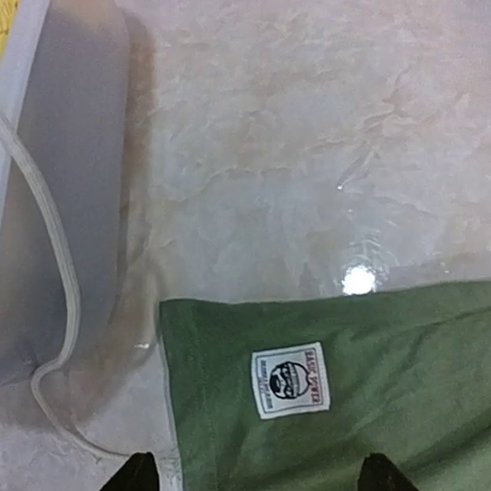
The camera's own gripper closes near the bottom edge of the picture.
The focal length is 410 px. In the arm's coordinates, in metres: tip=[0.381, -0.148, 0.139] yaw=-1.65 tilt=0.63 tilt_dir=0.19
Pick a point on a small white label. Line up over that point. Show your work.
Small white label: pixel (290, 385)
Spot straight below the gripper: (303, 396)
Gap right in the image ≈ -0.008 m
Gap up in the image ≈ 0.006 m
Image right, in the arm's axes = (cos(yaw), sin(yaw)) = (cos(-1.65), sin(-1.65)) = (-0.079, -0.997)
Image up, in the arm's axes = (-sin(yaw), cos(yaw)) = (0.997, -0.079)
Move = gap right · image right + gap up · image up = -0.008 · (-0.079, -0.997) + 0.006 · (0.997, -0.079) = (0.007, 0.008) m
Target = tip + move = (0.381, -0.148) + (0.007, 0.008) = (0.388, -0.140) m
Distance to move = √(0.007² + 0.008²) = 0.011 m
Lined up already (within 0.02 m)? 0.011 < 0.02, so yes
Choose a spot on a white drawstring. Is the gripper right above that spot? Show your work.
White drawstring: pixel (4, 131)
Spot straight below the gripper: (303, 396)
Gap right in the image ≈ -0.085 m
Gap up in the image ≈ 0.099 m
Image right, in the arm's axes = (cos(yaw), sin(yaw)) = (cos(-1.65), sin(-1.65)) = (-0.079, -0.997)
Image up, in the arm's axes = (-sin(yaw), cos(yaw)) = (0.997, -0.079)
Move = gap right · image right + gap up · image up = -0.085 · (-0.079, -0.997) + 0.099 · (0.997, -0.079) = (0.105, 0.077) m
Target = tip + move = (0.381, -0.148) + (0.105, 0.077) = (0.486, -0.071) m
Distance to move = √(0.105² + 0.077²) = 0.130 m
Lined up (within 0.02 m)? 0.130 ≥ 0.02, so no
